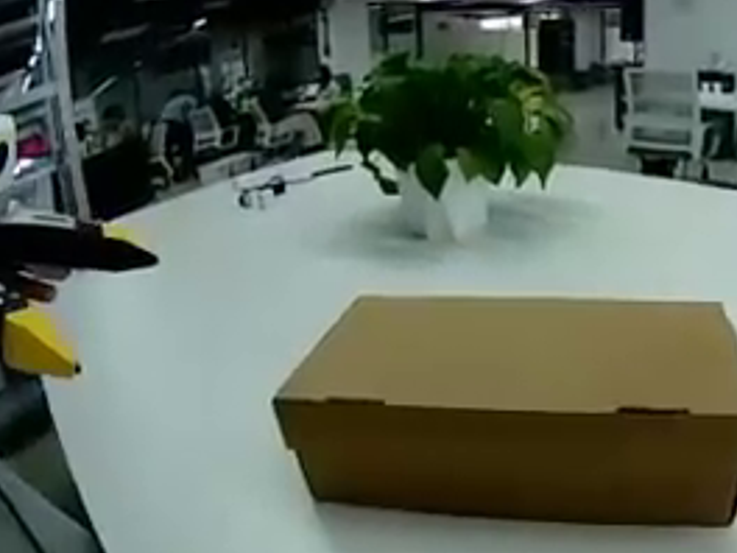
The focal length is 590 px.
**Question:** What's the depth of the surface at (727, 149) in this frame? Reply in plain English.
**Answer:** From the lens, the surface at (727, 149) is about 10.2 feet away.

**Question:** How much is the distance from the surface at (252, 155) to the surface at (526, 37)? Reply in plain English.
**Answer:** The direct distance between the surface at (252, 155) and the surface at (526, 37) works out to 10.1 feet.

**Question:** Find the distance between the surface at (386, 395) and the camera. Reply in plain English.
**Answer:** Looking through the camera, the surface at (386, 395) is about 1.2 feet away.

